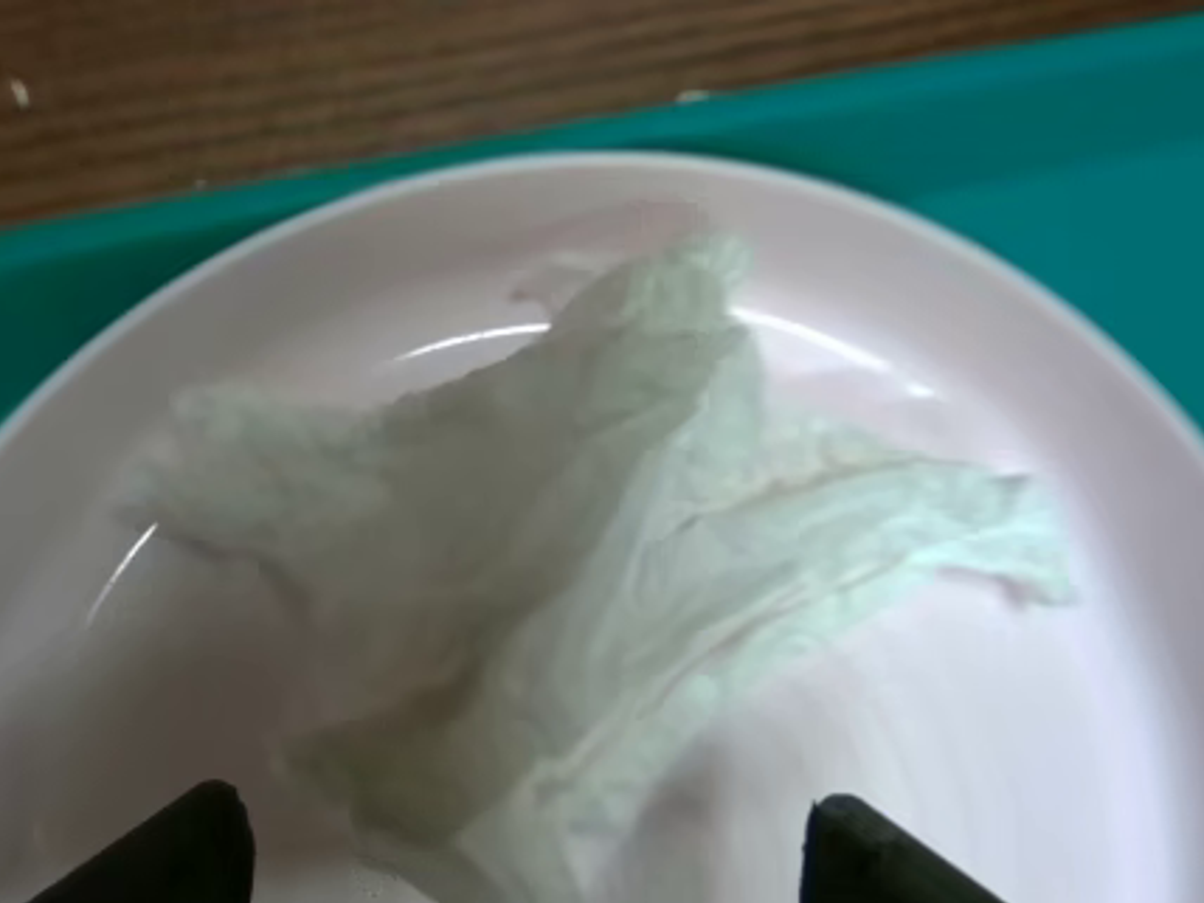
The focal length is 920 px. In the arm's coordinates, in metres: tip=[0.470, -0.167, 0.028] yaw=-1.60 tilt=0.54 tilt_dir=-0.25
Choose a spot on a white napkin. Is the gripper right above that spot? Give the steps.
White napkin: at (564, 544)
Going straight down, the gripper lands at: (501, 781)
Gap right in the image ~ 0.007 m
Gap up in the image ~ 0.031 m
Image right, in the arm's axes = (cos(yaw), sin(yaw)) = (cos(-1.60), sin(-1.60)) = (-0.029, -1.000)
Image up, in the arm's axes = (-sin(yaw), cos(yaw)) = (1.000, -0.029)
Move = gap right * image right + gap up * image up = 0.007 * (-0.029, -1.000) + 0.031 * (1.000, -0.029) = (0.031, -0.008) m
New position = tip + move = (0.470, -0.167) + (0.031, -0.008) = (0.501, -0.175) m
Distance to move = sqrt(0.031**2 + (-0.008)**2) = 0.032 m
Lined up (within 0.02 m)? 0.032 >= 0.02, so no
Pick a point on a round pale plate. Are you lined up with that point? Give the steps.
Round pale plate: at (1101, 744)
Going straight down, the gripper lands at: (501, 781)
Gap right in the image ~ 0.086 m
Gap up in the image ~ 0.004 m
Image right, in the arm's axes = (cos(yaw), sin(yaw)) = (cos(-1.60), sin(-1.60)) = (-0.029, -1.000)
Image up, in the arm's axes = (-sin(yaw), cos(yaw)) = (1.000, -0.029)
Move = gap right * image right + gap up * image up = 0.086 * (-0.029, -1.000) + 0.004 * (1.000, -0.029) = (0.002, -0.086) m
New position = tip + move = (0.470, -0.167) + (0.002, -0.086) = (0.472, -0.253) m
Distance to move = sqrt(0.002**2 + (-0.086)**2) = 0.086 m
Lined up (within 0.02 m)? 0.086 >= 0.02, so no
